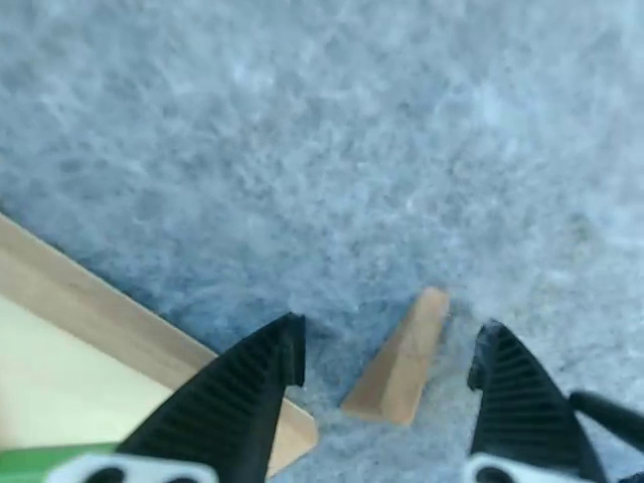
The spot at pixel 446,356 is it farther from camera than the tray at 112,307?
Options: No | Yes
Yes

Looking at this photo, what's the depth of the spot at pixel 72,348?
Options: 11 cm | 3 cm | 6 cm
11 cm

How far does the camera sit from the spot at pixel 31,359?
Options: 5 cm | 20 cm | 10 cm
10 cm

Depth of the spot at pixel 248,274 from the viewer?
Options: 5 cm | 10 cm | 45 cm | 22 cm
10 cm

Taking 6.4 cm as the threshold, is the spot at pixel 52,260 beyond it from the camera?
Options: No | Yes
Yes

How much distance separates the camera from the spot at pixel 130,103?
Options: 5 cm | 12 cm | 8 cm | 19 cm
8 cm

depth of the spot at pixel 390,170
Options: 14 cm | 5 cm | 10 cm | 7 cm
10 cm

How far apart are the tray at 112,307 and the spot at pixel 390,170 in real space, point to point?
Options: 7 cm | 5 cm
7 cm

